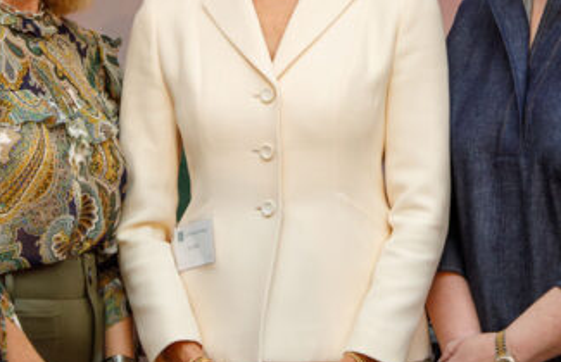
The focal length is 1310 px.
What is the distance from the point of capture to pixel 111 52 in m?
2.24

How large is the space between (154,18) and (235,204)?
342 millimetres

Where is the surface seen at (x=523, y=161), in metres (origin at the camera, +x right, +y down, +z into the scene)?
(0.36, -0.03, 1.97)

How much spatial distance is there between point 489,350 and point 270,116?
1.56 feet

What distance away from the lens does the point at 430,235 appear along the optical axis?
1982 mm

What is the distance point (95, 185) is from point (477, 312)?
0.61 meters

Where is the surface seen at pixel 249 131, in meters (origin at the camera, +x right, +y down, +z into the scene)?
(-0.05, -0.07, 1.99)

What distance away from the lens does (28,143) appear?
1.91 meters

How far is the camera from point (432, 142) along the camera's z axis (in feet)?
6.56

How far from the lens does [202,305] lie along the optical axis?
2.03m

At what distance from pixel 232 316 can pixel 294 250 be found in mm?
139

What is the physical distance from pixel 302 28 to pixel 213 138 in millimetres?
220

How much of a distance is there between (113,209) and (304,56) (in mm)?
378

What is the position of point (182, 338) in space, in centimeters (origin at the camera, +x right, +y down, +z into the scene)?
(-15, 24, 198)

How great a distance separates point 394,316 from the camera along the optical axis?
6.41ft

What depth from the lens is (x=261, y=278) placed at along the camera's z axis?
1983mm

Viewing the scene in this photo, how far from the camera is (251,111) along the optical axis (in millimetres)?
1989

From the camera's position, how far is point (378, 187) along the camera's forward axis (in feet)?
6.68
